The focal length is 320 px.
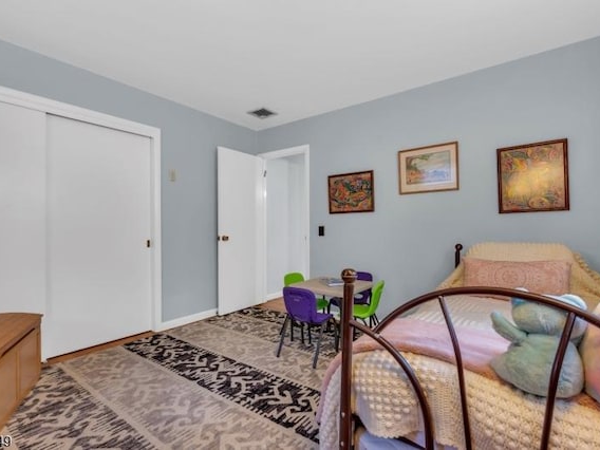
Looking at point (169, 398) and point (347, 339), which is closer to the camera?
point (347, 339)

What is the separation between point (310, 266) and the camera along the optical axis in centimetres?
389

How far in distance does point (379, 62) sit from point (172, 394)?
2962 mm

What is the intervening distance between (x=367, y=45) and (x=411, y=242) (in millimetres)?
1823

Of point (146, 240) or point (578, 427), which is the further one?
point (146, 240)

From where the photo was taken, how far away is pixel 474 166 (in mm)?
2858

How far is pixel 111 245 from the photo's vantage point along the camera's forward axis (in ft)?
9.57

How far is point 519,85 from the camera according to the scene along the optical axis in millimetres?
2663

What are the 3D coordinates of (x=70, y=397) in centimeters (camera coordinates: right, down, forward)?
(-146, 110, 197)

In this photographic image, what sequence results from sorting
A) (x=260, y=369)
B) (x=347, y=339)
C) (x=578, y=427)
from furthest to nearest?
(x=260, y=369) > (x=347, y=339) > (x=578, y=427)

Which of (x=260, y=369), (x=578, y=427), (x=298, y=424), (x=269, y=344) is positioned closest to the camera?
(x=578, y=427)

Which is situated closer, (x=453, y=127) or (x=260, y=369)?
(x=260, y=369)

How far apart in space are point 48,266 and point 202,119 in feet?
7.12

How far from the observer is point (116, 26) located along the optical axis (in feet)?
7.06

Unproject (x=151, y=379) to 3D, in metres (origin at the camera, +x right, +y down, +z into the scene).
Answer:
(-1.05, 1.09, 2.21)

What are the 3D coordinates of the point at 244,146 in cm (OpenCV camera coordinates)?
(-76, -107, 427)

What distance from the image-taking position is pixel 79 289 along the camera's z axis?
2.72 metres

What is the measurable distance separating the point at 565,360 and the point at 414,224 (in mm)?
2393

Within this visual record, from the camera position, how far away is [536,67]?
260 centimetres

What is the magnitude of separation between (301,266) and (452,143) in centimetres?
326

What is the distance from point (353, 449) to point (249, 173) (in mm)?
3463

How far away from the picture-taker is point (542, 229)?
2572mm

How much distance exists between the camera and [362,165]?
3508mm
